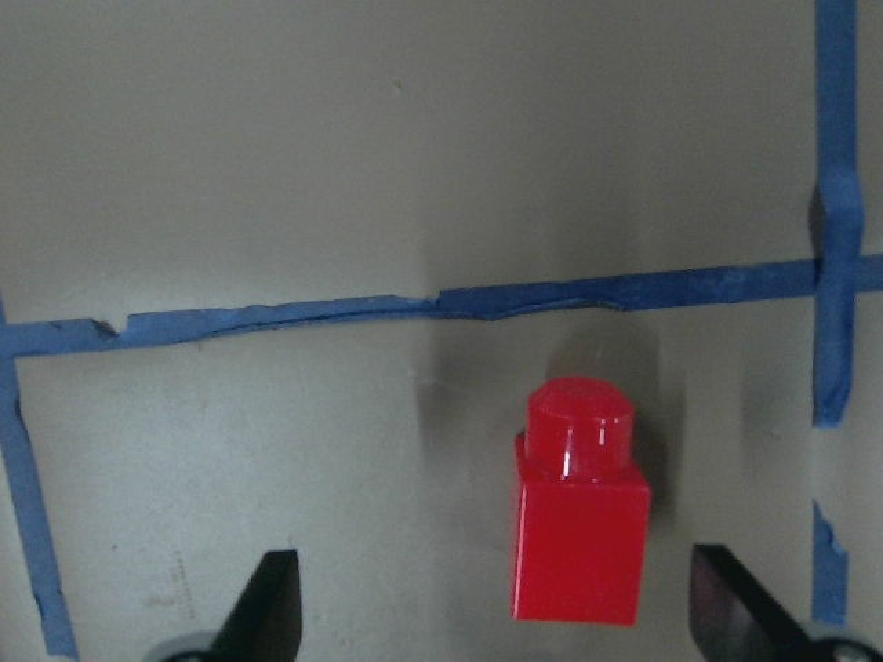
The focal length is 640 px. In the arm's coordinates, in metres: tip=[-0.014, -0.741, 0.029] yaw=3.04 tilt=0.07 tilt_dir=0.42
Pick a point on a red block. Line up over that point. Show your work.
Red block: at (584, 493)
Going straight down, the gripper lands at: (492, 523)
Gap right in the picture ≈ 0.021 m
Gap up in the picture ≈ 0.021 m
Picture right, in the arm's axes = (cos(yaw), sin(yaw)) = (cos(3.04), sin(3.04)) = (-0.995, 0.101)
Picture up, in the arm's axes = (-sin(yaw), cos(yaw)) = (-0.101, -0.995)
Move = gap right × picture right + gap up × picture up = 0.021 × (-0.995, 0.101) + 0.021 × (-0.101, -0.995) = (-0.023, -0.019) m
New position = tip + move = (-0.014, -0.741) + (-0.023, -0.019) = (-0.037, -0.760) m
Length of the move = √((-0.023)² + (-0.019)²) = 0.030 m
Lined up already (within 0.02 m)? 0.030 ≥ 0.02, so no
